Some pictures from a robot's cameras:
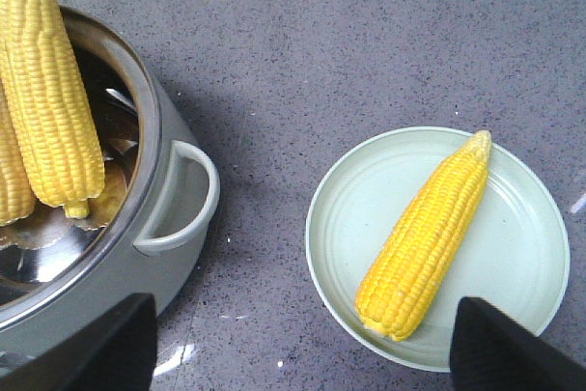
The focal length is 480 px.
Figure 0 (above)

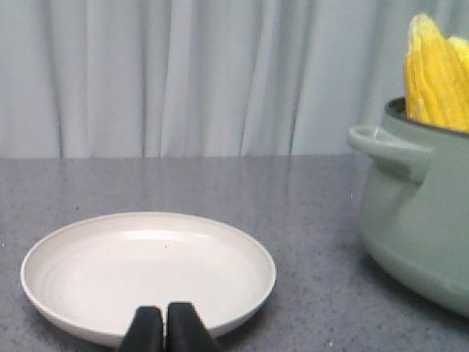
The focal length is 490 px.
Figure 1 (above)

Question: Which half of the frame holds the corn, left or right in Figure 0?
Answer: Right.

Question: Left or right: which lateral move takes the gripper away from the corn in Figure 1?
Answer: Left.

